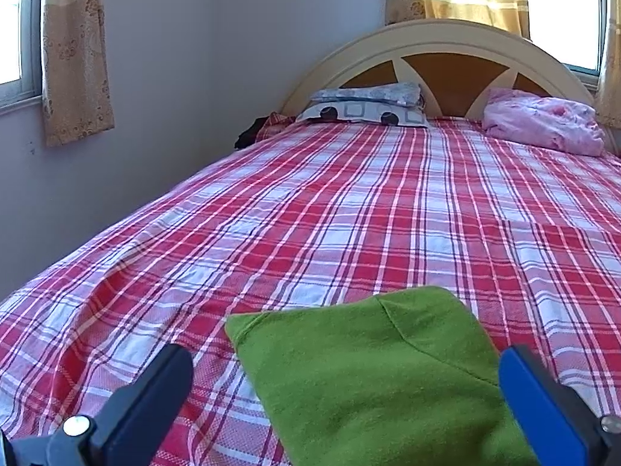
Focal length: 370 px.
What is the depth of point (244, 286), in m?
0.463
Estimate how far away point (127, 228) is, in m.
0.617
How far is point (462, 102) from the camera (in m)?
1.747
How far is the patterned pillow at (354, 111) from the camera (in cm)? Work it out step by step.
Actual size ~ 52.8 cm
Opposite edges: (307, 109), (424, 116)
Size in pixels = sqrt((424 - 307)**2 + (116 - 109)**2) = 117 px
Depth = focal length * actual size / size in pixels = 370 * 52.8 / 117 = 167.0 cm
